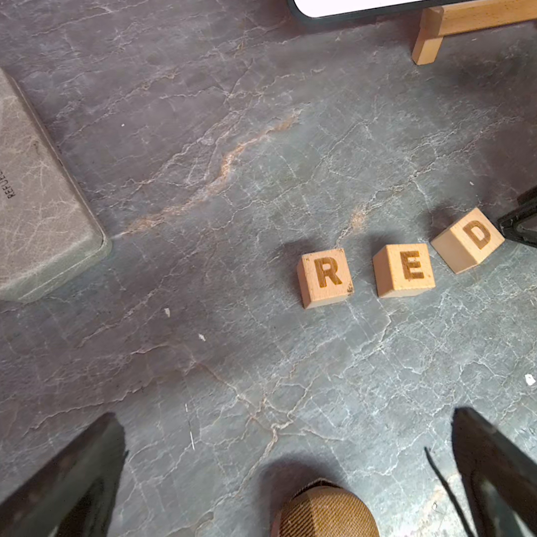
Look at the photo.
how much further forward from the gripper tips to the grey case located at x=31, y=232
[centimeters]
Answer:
approximately 12.1cm
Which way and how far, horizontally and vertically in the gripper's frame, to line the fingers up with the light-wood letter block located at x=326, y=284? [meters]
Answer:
0.025m to the right and 0.035m down
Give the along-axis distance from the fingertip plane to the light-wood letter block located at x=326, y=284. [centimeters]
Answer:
approximately 11.8cm
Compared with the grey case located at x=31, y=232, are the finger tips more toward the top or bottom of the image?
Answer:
bottom
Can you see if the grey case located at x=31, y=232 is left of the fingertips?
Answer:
yes
